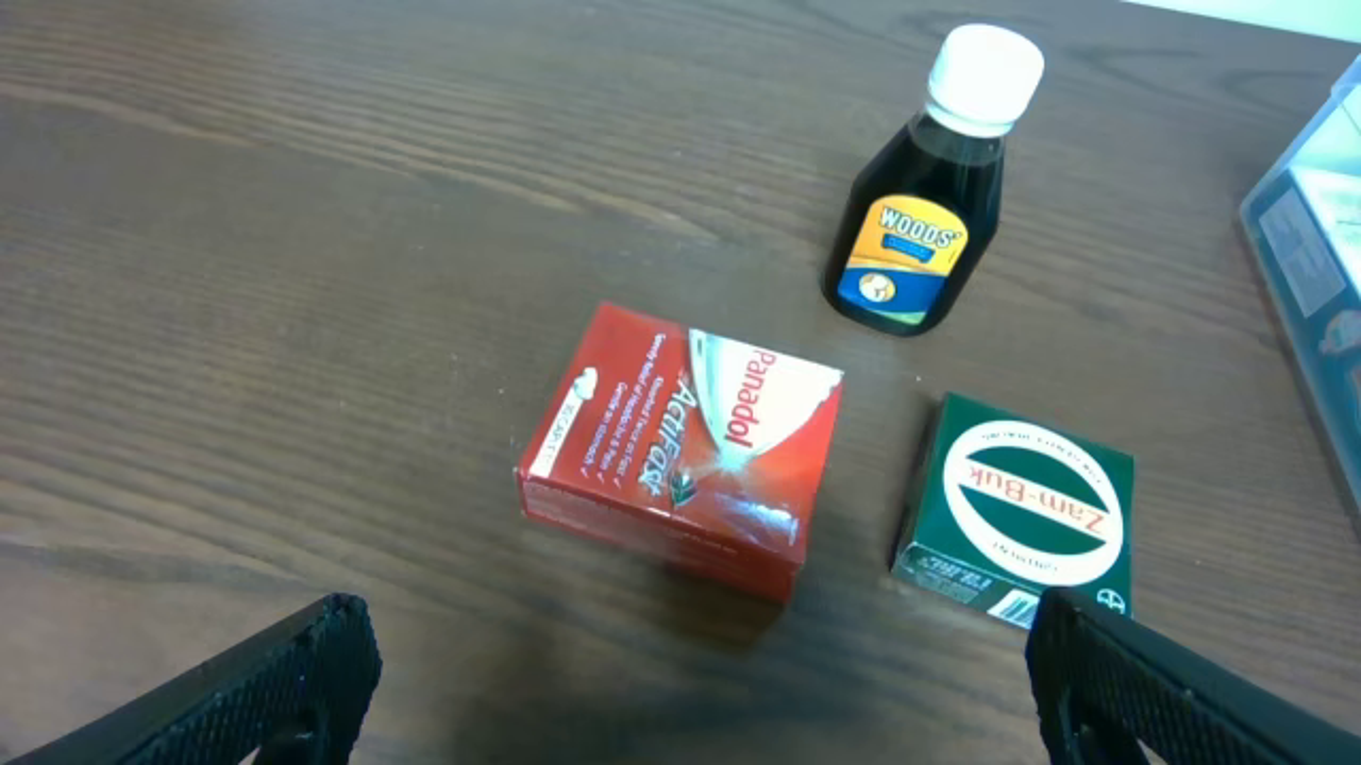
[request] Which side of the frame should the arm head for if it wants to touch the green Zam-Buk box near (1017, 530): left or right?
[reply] Right.
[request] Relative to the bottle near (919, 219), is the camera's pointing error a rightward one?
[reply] No.
